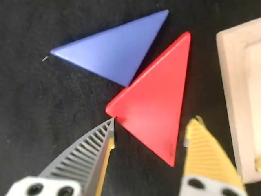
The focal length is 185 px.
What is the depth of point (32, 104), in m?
0.13
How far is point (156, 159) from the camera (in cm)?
14.5
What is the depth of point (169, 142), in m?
0.13
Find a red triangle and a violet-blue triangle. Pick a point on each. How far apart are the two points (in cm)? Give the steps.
Red triangle: at (153, 96), depth: about 11.8 cm
Violet-blue triangle: at (112, 51), depth: about 10.4 cm
Gap in the image plane: about 3.5 cm
Depth gap = 11.8 - 10.4 = 1.4 cm
Total distance = sqrt(gap in the image plane^2 + depth gap^2) = sqrt(3.5^2 + 1.4^2) = 3.8 cm
